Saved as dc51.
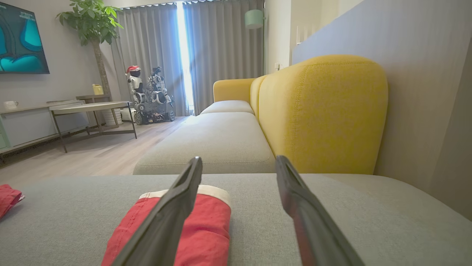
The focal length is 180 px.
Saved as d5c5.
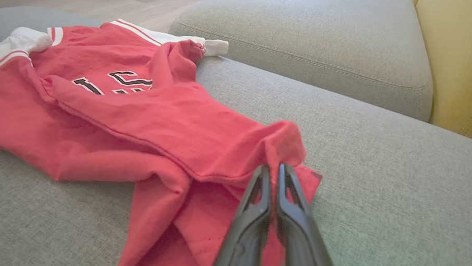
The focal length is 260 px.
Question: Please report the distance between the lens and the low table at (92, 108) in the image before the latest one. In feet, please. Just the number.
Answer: 6.1

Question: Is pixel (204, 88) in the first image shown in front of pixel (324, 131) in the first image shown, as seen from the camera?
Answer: no

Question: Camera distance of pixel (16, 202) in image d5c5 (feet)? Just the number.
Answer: 0.5

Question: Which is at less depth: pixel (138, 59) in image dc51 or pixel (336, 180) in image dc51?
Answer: pixel (336, 180) in image dc51

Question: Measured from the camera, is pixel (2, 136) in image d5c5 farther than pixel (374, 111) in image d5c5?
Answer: no

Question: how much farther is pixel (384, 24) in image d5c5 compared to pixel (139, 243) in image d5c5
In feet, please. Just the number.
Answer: 1.5

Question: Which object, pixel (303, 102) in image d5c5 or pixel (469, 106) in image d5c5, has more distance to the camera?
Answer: pixel (469, 106) in image d5c5

